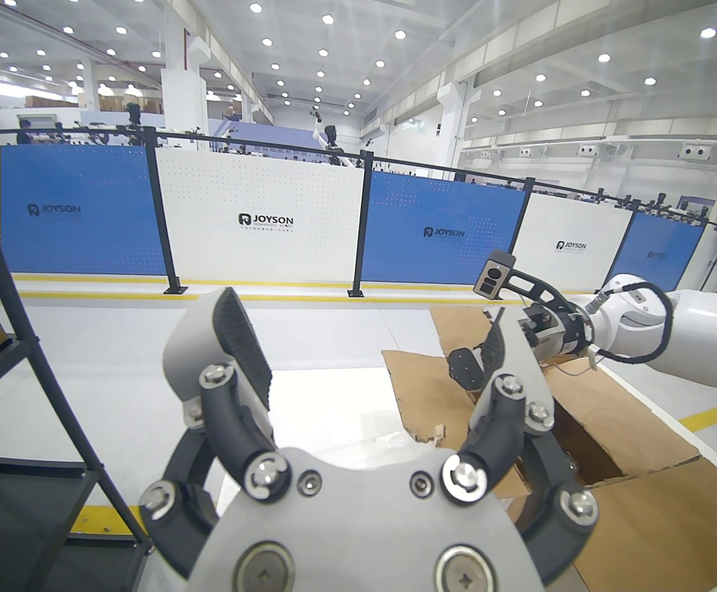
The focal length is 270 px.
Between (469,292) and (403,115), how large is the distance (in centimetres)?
1105.4

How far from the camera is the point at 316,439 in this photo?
0.48 meters

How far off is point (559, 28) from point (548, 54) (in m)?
1.03

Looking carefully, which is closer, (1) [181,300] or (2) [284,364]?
(2) [284,364]

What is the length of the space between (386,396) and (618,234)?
3.45m

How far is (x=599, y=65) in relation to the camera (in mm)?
6118

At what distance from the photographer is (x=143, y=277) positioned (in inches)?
83.17

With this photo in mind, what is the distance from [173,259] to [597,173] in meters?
10.20

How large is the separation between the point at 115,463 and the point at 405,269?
2.25 meters

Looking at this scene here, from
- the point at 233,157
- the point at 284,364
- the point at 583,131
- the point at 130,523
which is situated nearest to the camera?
the point at 130,523

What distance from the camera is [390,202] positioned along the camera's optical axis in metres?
2.21

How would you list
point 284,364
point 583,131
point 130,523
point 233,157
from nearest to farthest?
point 130,523 < point 284,364 < point 233,157 < point 583,131

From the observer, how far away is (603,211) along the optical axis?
2511 millimetres

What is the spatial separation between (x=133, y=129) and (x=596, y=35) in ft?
31.00

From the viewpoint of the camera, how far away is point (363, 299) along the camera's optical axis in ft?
7.93

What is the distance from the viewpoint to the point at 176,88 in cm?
521.3

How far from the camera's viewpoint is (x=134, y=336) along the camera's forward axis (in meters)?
1.61

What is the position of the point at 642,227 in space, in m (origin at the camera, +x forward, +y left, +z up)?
(2.688, -3.008, 0.741)

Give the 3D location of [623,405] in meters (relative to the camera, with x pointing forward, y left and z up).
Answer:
(0.405, -0.418, -0.178)

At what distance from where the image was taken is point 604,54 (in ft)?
18.90

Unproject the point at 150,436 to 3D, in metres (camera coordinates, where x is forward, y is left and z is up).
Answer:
(1.051, 0.889, -0.581)

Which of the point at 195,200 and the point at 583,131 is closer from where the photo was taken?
the point at 195,200
